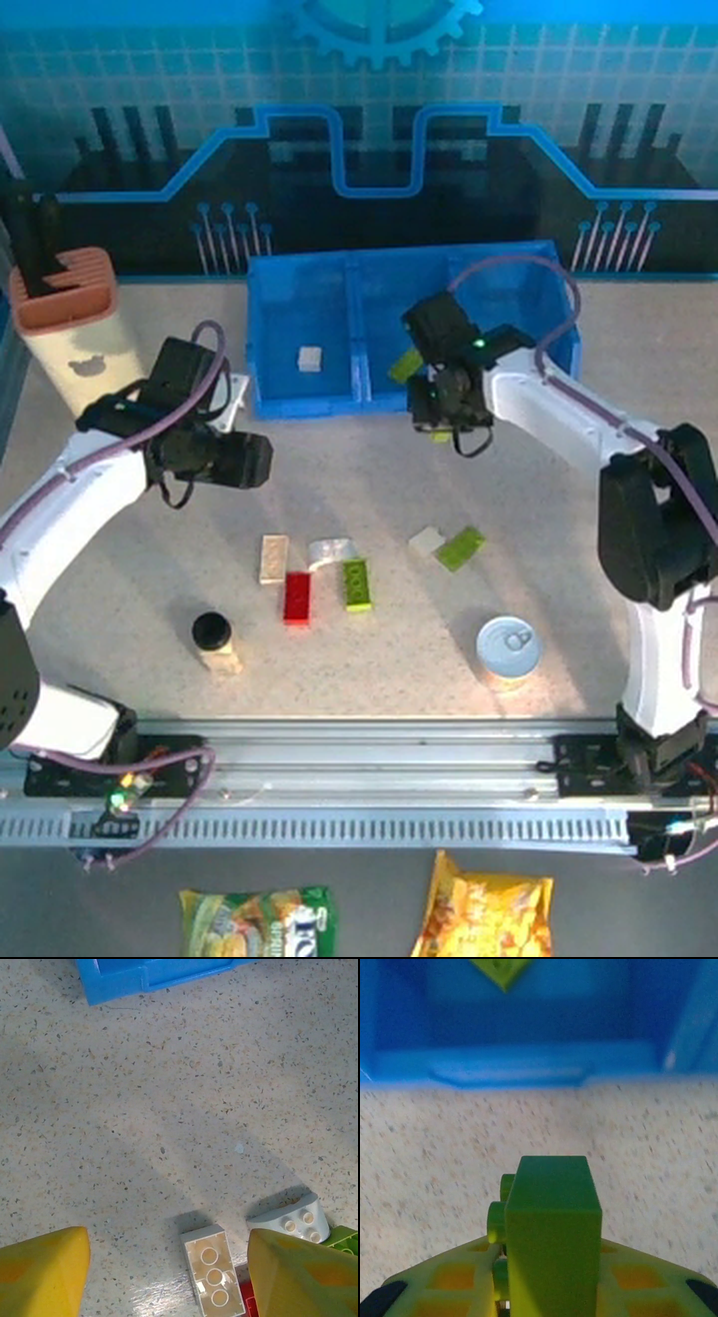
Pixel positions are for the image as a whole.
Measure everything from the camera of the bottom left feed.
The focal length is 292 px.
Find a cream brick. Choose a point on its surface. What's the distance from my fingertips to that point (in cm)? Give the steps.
Where the fingertips would meet: at (167, 1244), depth ≈ 9.3 cm
Cream brick: at (210, 1276), depth ≈ 21.2 cm
Forward = object depth - fingertip depth = 21.2 - 9.3 = 11.9 cm
Right of the fingertips ≈ 3.3 cm
Down from the fingertips ≈ 6.7 cm
Distance = √(forward² + right² + down²) = √(11.9² + 3.3² + 6.7²) = 14.0 cm
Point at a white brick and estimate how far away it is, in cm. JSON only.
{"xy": [294, 1220], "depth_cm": 22.2}
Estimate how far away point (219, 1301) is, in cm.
21.2
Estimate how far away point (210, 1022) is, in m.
0.239
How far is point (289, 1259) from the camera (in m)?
0.068
